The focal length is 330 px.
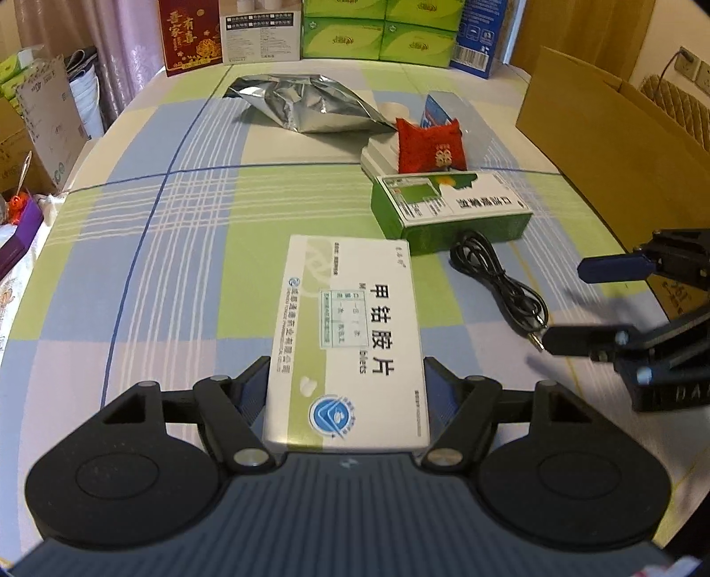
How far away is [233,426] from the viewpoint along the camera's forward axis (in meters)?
0.072

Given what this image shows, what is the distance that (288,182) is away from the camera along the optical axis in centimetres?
26.7

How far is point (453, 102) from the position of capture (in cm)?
27.6

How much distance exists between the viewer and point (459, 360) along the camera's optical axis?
18.1 centimetres

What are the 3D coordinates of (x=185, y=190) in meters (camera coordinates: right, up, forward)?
(-0.141, 0.080, 0.255)

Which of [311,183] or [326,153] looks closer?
[311,183]

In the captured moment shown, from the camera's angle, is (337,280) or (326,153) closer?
(337,280)

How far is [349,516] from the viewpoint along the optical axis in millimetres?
46

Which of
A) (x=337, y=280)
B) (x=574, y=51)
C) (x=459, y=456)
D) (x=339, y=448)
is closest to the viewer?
(x=459, y=456)

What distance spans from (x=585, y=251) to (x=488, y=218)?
126 millimetres

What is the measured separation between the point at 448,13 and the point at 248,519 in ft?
2.094

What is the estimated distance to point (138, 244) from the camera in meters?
0.217

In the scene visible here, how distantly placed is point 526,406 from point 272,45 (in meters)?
0.574

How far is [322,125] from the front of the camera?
292 mm

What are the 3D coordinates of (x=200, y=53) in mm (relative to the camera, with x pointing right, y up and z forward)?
(-247, 380, 415)

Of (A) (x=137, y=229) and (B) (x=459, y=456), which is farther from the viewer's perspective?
(A) (x=137, y=229)

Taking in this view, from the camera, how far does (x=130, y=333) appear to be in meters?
0.173

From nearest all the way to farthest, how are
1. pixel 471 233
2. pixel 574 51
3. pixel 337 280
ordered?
1. pixel 337 280
2. pixel 471 233
3. pixel 574 51

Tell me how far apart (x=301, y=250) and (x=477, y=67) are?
562 millimetres

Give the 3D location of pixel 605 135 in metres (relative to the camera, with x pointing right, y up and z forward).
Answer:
(0.268, 0.154, 0.242)

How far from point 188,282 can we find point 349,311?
117 mm

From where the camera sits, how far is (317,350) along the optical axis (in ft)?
0.460

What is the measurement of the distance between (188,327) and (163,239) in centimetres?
8.4
